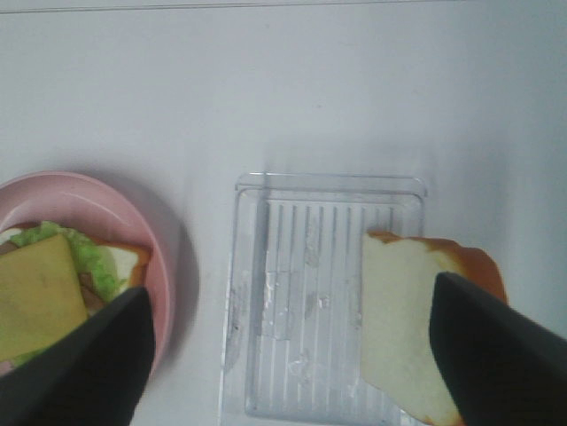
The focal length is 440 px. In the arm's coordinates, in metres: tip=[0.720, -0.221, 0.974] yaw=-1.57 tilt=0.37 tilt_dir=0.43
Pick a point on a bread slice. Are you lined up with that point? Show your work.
Bread slice: pixel (400, 266)
Going straight down, the gripper lands at: (323, 228)
Offset right in the image ≈ 0.050 m
Offset up in the image ≈ -0.016 m
Image right, in the arm's axes = (cos(yaw), sin(yaw)) = (cos(-1.57), sin(-1.57)) = (0.001, -1.000)
Image up, in the arm's axes = (-sin(yaw), cos(yaw)) = (1.000, 0.001)
Move = offset right · image right + offset up · image up = 0.050 · (0.001, -1.000) + (-0.016) · (1.000, 0.001) = (-0.016, -0.050) m
Goal = tip + move = (0.720, -0.221) + (-0.016, -0.050) = (0.704, -0.271) m
Distance to move = √((-0.016)² + (-0.050)²) = 0.052 m
Lined up (within 0.02 m)? 0.052 ≥ 0.02, so no
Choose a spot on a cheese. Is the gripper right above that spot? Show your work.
Cheese: pixel (42, 306)
Going straight down, the gripper lands at: (323, 228)
Offset right in the image ≈ -0.214 m
Offset up in the image ≈ -0.060 m
Image right, in the arm's axes = (cos(yaw), sin(yaw)) = (cos(-1.57), sin(-1.57)) = (0.001, -1.000)
Image up, in the arm's axes = (-sin(yaw), cos(yaw)) = (1.000, 0.001)
Move = offset right · image right + offset up · image up = -0.214 · (0.001, -1.000) + (-0.060) · (1.000, 0.001) = (-0.060, 0.214) m
Goal = tip + move = (0.720, -0.221) + (-0.060, 0.214) = (0.660, -0.007) m
Distance to move = √((-0.060)² + 0.214²) = 0.222 m
Lined up (within 0.02 m)? 0.222 ≥ 0.02, so no
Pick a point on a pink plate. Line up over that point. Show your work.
Pink plate: pixel (73, 200)
Going straight down, the gripper lands at: (323, 228)
Offset right in the image ≈ -0.208 m
Offset up in the image ≈ 0.020 m
Image right, in the arm's axes = (cos(yaw), sin(yaw)) = (cos(-1.57), sin(-1.57)) = (0.001, -1.000)
Image up, in the arm's axes = (-sin(yaw), cos(yaw)) = (1.000, 0.001)
Move = offset right · image right + offset up · image up = -0.208 · (0.001, -1.000) + 0.020 · (1.000, 0.001) = (0.020, 0.208) m
Goal = tip + move = (0.720, -0.221) + (0.020, 0.208) = (0.740, -0.013) m
Distance to move = √(0.020² + 0.208²) = 0.209 m
Lined up before moving (within 0.02 m)? 0.209 ≥ 0.02, so no
